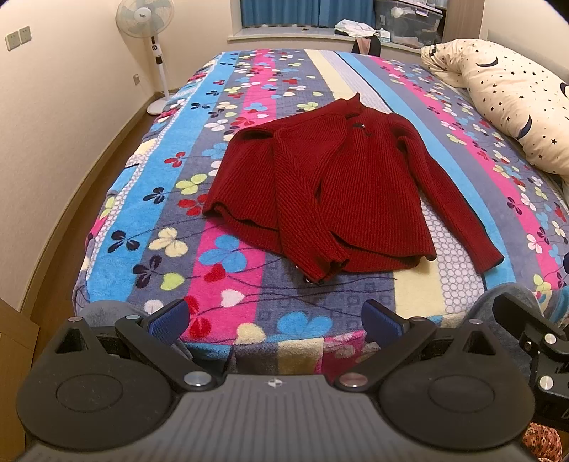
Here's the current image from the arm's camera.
Between the surface at (222,288) and the surface at (418,55), what's closest to the camera?
The surface at (222,288)
Work out how far the surface at (250,99) is from the camera's viewpoint.
Approx. 32.1 inches
If I'm looking through this camera, how far away is the surface at (77,333)?
Approx. 2.8 inches
Next: the surface at (408,273) or the surface at (145,431), which is closer to the camera?
The surface at (145,431)
Give me the range from the camera to the surface at (283,212).
Approx. 16.6 inches
